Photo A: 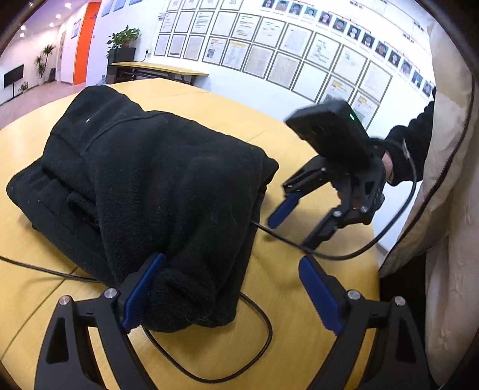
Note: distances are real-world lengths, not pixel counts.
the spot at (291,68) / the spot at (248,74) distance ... 0.42 metres
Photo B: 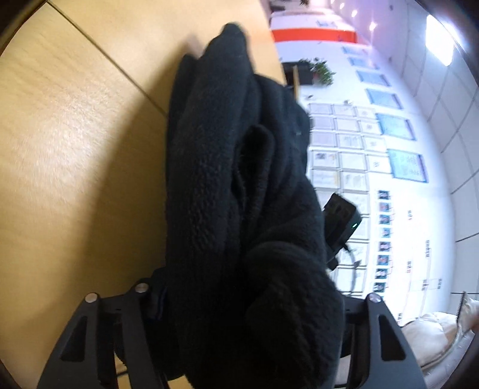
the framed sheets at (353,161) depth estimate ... 1.64 metres
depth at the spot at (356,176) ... 1.59 metres
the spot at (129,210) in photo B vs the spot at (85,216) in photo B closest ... The spot at (85,216) in photo B
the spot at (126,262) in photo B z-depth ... 0.09 metres
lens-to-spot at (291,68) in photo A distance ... 1.21 metres
